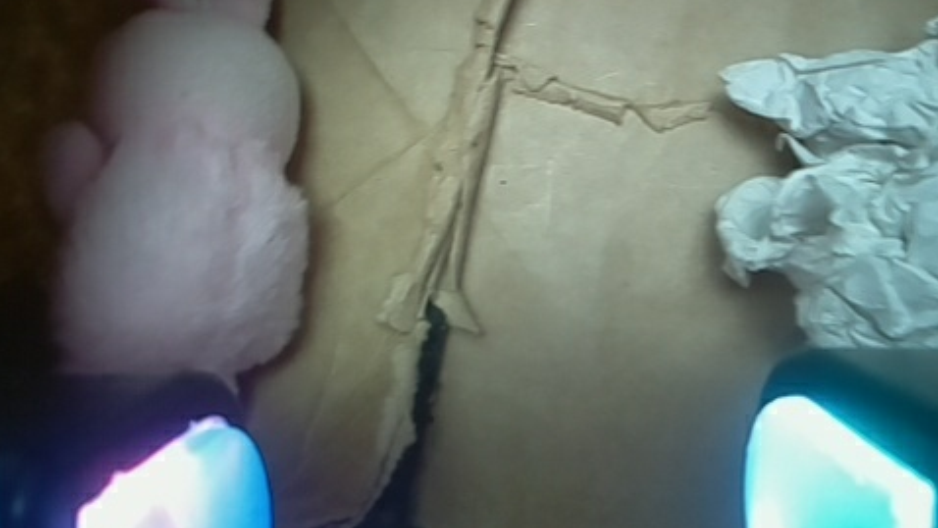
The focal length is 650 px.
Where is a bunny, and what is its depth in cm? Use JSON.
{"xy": [185, 248], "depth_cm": 9.4}
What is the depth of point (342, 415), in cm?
11.9
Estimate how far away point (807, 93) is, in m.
0.105
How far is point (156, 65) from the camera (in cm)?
10.5
